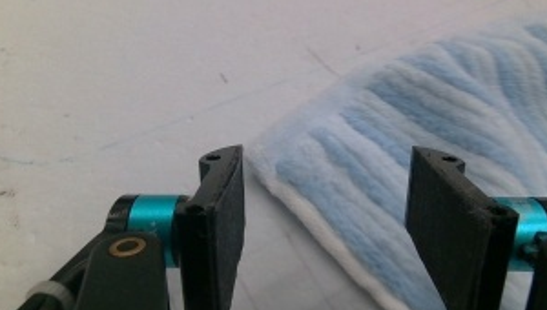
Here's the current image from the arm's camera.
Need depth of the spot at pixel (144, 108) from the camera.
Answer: approximately 150 mm
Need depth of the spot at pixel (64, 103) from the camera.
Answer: approximately 147 mm
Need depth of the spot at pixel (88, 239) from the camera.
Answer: approximately 120 mm
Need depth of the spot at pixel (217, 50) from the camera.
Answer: approximately 172 mm
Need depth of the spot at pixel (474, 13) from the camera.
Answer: approximately 213 mm
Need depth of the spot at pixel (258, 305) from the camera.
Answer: approximately 115 mm
